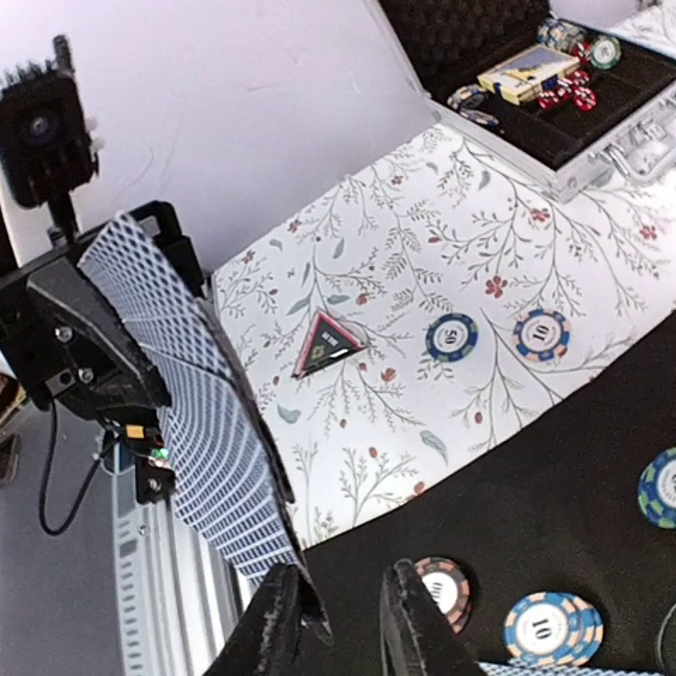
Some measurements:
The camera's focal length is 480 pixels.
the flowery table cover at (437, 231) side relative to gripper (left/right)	right
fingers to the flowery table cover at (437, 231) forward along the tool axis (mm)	341
